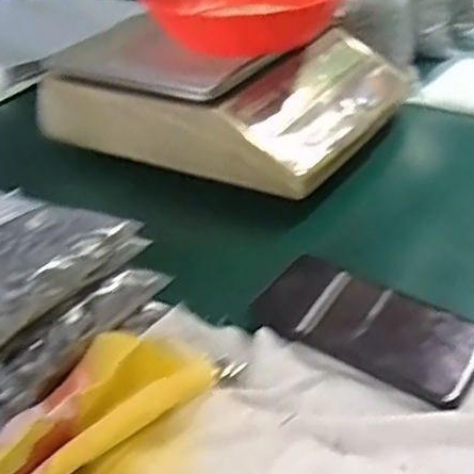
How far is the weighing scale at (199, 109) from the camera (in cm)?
76.3
